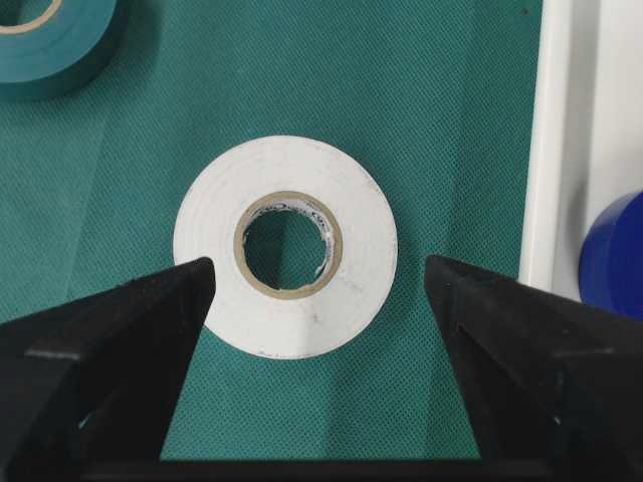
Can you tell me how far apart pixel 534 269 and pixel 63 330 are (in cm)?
15.0

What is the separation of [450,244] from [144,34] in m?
0.137

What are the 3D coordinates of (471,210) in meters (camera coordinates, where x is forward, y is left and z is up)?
(0.247, -0.058, 0.015)

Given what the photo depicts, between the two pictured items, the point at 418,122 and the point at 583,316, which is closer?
the point at 583,316

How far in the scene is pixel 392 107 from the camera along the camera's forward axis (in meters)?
0.249

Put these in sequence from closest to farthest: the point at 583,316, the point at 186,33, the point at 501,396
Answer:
the point at 583,316 < the point at 501,396 < the point at 186,33

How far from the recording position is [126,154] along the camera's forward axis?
233 millimetres

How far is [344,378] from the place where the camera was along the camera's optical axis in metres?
0.232

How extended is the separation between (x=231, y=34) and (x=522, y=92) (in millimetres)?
115

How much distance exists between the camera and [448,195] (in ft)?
0.811

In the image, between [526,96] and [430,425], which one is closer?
[430,425]

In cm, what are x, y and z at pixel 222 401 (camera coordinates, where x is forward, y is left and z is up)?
(22.5, 3.3, -5.2)

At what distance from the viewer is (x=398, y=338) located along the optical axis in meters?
0.237

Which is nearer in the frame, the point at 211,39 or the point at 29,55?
the point at 29,55

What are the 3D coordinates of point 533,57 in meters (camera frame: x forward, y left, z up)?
(0.260, -0.086, 0.077)

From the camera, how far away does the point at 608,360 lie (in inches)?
3.34

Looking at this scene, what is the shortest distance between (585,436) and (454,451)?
161 mm

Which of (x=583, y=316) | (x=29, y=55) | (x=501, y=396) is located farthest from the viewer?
(x=29, y=55)

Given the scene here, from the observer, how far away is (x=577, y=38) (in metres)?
0.263

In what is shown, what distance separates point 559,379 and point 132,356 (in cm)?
6.6

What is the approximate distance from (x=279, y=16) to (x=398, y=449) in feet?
0.544

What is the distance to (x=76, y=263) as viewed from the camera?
0.225 metres

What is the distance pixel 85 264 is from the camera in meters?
0.226
